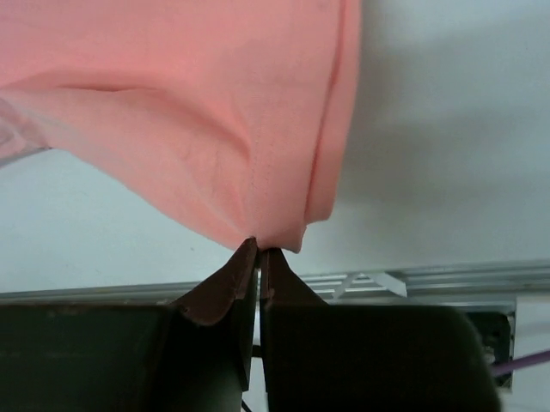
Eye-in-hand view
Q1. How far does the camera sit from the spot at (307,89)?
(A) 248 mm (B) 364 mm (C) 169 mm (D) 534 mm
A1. (C) 169 mm

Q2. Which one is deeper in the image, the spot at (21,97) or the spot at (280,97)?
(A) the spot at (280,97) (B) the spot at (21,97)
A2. (B) the spot at (21,97)

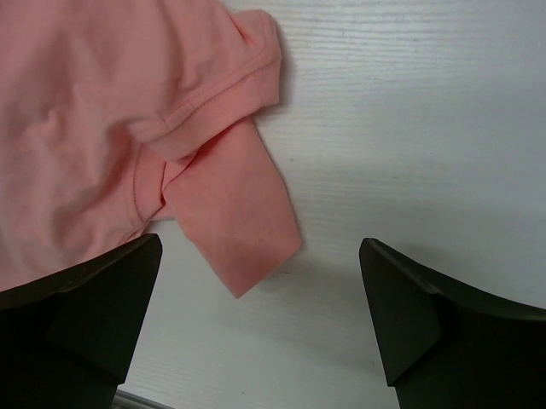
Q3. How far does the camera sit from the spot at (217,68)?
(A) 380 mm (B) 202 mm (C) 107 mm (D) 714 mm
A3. (B) 202 mm

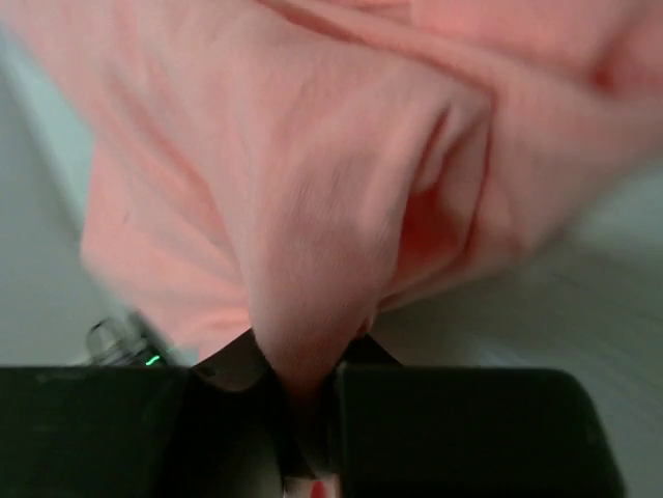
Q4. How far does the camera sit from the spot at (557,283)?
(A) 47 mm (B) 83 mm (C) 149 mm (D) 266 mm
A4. (B) 83 mm

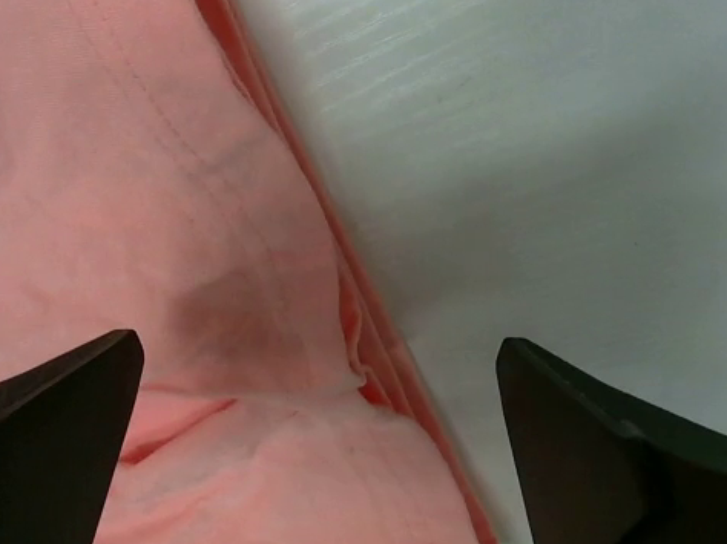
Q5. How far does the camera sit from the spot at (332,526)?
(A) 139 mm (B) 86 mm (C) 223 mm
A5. (C) 223 mm

